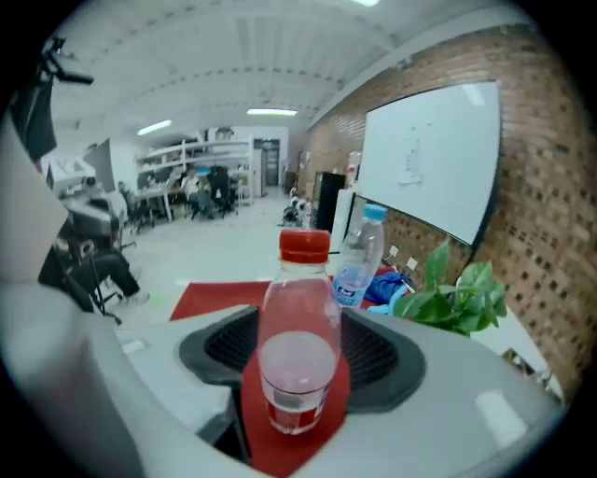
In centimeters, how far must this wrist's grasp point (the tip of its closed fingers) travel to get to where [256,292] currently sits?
23.9

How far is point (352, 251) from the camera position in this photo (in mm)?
194

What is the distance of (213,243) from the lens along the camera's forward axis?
211.7cm

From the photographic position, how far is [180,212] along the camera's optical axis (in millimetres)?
3352

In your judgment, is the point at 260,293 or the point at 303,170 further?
the point at 303,170

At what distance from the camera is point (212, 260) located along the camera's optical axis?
1729 millimetres

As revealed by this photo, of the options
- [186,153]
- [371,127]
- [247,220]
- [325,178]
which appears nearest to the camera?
[371,127]

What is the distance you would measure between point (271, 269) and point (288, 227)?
1265 millimetres

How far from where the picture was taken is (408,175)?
81.6cm

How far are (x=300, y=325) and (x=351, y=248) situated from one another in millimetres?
144

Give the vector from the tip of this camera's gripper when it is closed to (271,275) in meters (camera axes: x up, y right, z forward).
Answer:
(-0.380, -0.311, 1.483)

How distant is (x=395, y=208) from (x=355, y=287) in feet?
3.52

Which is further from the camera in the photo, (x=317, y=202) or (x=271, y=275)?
(x=317, y=202)

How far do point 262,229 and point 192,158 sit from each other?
3.43 metres

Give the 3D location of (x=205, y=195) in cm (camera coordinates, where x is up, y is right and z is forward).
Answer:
(97.4, -211.9, 278.5)

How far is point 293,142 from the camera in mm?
4207

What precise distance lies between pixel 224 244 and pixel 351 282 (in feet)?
7.59

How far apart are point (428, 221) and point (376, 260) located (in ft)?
2.93

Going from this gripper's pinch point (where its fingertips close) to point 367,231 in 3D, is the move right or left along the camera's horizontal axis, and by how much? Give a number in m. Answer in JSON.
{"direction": "right", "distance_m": 0.099}

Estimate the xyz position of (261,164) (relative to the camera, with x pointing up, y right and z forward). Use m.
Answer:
(2.642, -1.348, 4.630)

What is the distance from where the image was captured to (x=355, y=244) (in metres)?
0.19

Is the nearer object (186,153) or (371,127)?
(371,127)

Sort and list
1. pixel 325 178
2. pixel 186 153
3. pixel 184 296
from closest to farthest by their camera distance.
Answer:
pixel 184 296, pixel 325 178, pixel 186 153

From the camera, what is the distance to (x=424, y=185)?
0.70 m

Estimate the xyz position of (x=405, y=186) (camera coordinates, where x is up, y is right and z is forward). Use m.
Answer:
(0.383, 0.774, 0.856)

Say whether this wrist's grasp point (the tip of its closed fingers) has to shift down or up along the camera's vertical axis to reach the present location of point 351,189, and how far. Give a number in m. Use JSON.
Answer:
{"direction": "up", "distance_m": 0.574}

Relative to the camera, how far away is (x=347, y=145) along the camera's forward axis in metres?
2.04
